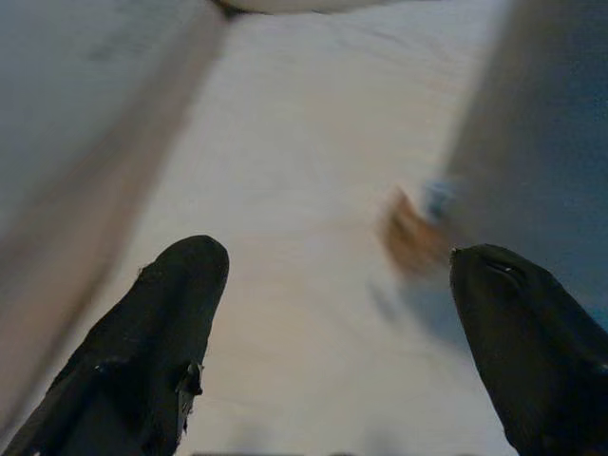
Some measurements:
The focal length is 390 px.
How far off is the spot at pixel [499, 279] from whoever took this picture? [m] 0.081 m
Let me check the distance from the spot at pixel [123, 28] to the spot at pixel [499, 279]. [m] 0.555 m
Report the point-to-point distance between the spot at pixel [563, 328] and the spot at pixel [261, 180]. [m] 0.390 m
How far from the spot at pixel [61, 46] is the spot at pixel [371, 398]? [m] 0.424 m
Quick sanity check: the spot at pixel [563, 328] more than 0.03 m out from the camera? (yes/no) yes
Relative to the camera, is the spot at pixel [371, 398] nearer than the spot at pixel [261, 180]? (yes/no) yes
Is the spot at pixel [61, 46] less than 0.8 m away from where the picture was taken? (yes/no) yes
